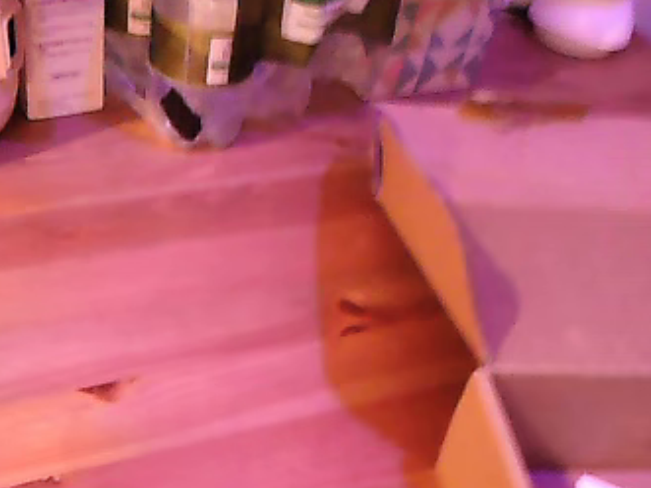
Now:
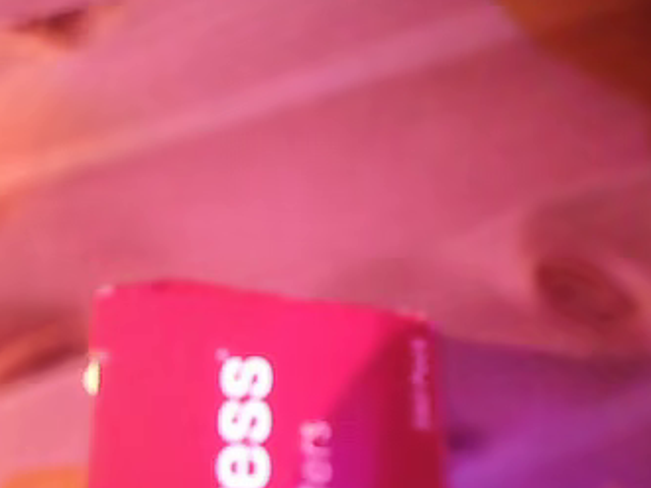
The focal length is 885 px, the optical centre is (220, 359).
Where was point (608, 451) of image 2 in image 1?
out of view
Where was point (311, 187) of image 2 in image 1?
[222, 479]
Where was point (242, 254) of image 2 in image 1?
out of view
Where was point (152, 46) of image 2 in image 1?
[149, 403]
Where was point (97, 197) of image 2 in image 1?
[114, 478]
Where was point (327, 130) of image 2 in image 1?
[234, 451]
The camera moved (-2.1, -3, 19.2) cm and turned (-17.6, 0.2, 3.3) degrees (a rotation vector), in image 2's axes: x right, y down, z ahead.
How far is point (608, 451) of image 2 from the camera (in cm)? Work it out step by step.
Match in image 1: out of view, so can't triangulate
Depth ~ 17.4 cm
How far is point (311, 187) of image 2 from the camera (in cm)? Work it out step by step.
Match in image 1: (222, 479)
Lens distortion: small
Without the rotation = (222, 479) rotated by (17.6, -0.2, -3.3) degrees = (218, 205)
Disparity in x = 218 - 311 = -93 px
Pixels from centre = 218 - 220 = -2 px
Depth = (focal length * move right - pixels from centre * move ahead) / disparity = (885 * (-2.1) - (-2) * 19.2) / (-93) = (-1858.5 - (-38.4)) / (-93) = -1820.1 / (-93) = 19.6 cm
